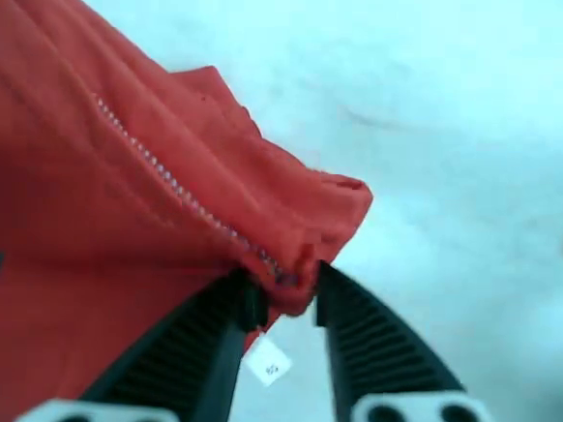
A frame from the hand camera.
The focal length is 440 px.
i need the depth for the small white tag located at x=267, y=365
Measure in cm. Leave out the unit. 19.4
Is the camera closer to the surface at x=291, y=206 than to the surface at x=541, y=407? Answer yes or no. Yes
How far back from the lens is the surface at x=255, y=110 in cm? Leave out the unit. 15.7
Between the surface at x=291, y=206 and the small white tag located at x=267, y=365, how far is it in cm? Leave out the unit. 8.7
